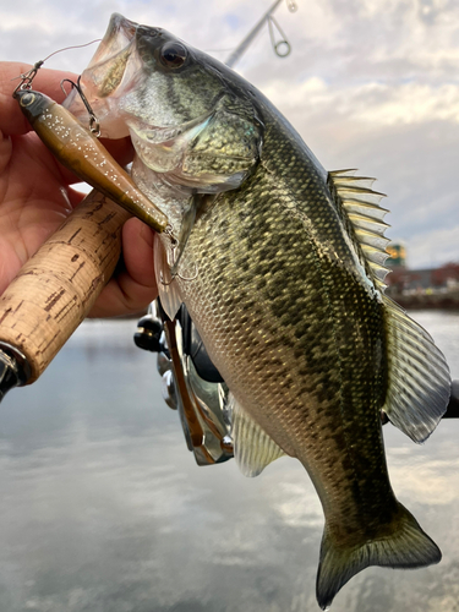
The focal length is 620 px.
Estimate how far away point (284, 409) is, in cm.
30.7
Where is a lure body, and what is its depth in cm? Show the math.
Position in the image: (86, 156)
Endpoints: (17, 91), (164, 229)
Size in the image = √((164 - 17)² + (229 - 91)²) = 202 px
True size ≈ 8.5 cm
Depth = focal length × true size / size in the image = 620 × 8.5 / 202 = 26.1 cm
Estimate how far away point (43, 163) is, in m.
0.364
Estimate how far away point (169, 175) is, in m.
0.296
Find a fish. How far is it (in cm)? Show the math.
Position in the image: (277, 288)
Endpoints: (115, 14), (419, 567)
Size in the image = √((419 - 115)² + (567 - 14)²) = 631 px
True size ≈ 30.7 cm
Depth = focal length × true size / size in the image = 620 × 30.7 / 631 = 30.2 cm
